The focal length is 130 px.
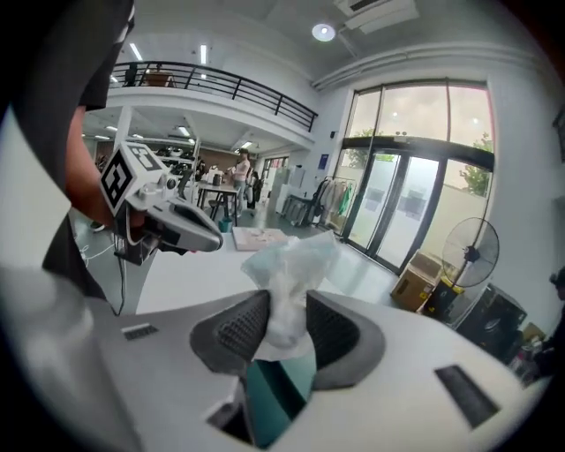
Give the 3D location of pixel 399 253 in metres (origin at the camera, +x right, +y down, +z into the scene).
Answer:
(2.262, 0.605, 2.194)

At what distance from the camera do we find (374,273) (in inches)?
85.39

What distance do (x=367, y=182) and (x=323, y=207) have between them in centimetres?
124.9

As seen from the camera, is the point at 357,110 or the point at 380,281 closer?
the point at 380,281

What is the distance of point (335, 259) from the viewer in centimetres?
240.7

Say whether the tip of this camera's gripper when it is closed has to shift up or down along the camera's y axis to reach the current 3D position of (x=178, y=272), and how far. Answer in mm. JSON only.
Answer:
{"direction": "down", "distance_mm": 93}

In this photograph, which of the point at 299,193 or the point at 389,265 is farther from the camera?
the point at 299,193

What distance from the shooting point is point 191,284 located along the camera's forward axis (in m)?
0.30

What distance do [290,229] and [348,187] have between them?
170.3 cm

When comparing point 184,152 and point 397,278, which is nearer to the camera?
point 397,278

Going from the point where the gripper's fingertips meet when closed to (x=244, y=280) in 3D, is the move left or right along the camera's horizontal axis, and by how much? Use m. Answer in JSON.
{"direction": "left", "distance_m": 0.127}

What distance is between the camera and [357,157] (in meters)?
3.03

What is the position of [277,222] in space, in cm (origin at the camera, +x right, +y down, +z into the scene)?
(-27.5, -5.4, 368.3)

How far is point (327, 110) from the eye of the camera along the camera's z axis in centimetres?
339.0

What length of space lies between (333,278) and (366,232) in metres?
1.66

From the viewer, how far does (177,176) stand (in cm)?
271.1

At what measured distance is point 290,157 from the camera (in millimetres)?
5039

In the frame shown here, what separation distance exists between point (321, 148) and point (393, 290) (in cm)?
393.0

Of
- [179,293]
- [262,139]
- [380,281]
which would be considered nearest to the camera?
[179,293]

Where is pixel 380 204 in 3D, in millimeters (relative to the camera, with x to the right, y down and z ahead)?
(2058, -432, 2574)

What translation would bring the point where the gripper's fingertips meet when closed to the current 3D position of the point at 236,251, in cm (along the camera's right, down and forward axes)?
(-20.6, 6.0, 41.8)

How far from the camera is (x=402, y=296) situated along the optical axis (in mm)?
1450

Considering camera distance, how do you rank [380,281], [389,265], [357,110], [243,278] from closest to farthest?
[243,278]
[380,281]
[389,265]
[357,110]

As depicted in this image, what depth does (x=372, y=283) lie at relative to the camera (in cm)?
184.8

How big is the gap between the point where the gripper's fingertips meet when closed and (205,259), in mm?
431

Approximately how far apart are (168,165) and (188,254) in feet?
12.51

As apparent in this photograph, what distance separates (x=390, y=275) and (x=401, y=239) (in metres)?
0.75
